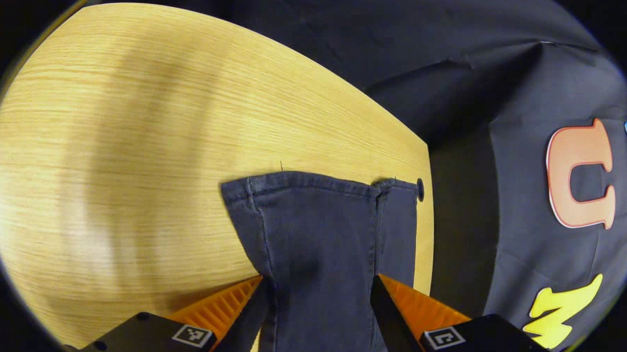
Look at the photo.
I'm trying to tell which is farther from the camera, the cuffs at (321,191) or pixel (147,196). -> the cuffs at (321,191)
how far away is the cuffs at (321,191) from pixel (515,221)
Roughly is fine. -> about 490 mm
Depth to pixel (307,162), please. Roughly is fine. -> about 206 mm
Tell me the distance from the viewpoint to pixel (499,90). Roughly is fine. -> about 455 mm
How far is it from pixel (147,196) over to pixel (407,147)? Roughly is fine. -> about 440 mm
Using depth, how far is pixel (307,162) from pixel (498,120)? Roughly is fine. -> about 531 mm
